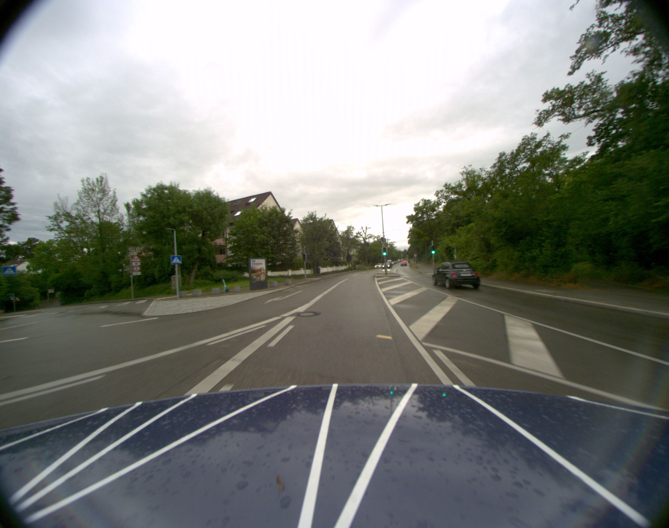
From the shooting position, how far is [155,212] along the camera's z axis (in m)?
21.2

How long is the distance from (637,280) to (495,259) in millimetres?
6209

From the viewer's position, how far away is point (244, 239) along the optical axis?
27.2 meters

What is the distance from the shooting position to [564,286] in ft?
37.3

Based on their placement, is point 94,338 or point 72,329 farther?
point 72,329

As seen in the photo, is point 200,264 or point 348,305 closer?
point 348,305

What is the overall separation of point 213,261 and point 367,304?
25.1 m

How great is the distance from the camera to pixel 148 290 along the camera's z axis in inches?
1027

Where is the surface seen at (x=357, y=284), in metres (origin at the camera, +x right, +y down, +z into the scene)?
(1.67, 1.38, 17.93)

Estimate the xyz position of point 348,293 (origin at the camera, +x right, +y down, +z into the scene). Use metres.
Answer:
(0.72, 1.51, 13.34)

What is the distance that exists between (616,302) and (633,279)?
6654mm

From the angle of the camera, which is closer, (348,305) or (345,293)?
(348,305)

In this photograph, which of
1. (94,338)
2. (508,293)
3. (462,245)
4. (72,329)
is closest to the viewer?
(94,338)

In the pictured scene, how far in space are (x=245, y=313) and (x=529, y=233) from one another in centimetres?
1625

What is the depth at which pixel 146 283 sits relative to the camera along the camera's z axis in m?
27.2

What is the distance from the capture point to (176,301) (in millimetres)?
15808

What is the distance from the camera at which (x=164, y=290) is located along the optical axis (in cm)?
2527

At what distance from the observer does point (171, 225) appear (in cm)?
2201

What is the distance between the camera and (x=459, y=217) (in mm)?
37466

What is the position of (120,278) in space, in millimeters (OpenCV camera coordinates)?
(-29230, 1580, 31870)

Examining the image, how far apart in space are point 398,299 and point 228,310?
24.2ft

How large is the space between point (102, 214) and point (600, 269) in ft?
176

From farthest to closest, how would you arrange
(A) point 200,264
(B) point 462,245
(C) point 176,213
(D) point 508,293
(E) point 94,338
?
(A) point 200,264, (B) point 462,245, (C) point 176,213, (D) point 508,293, (E) point 94,338
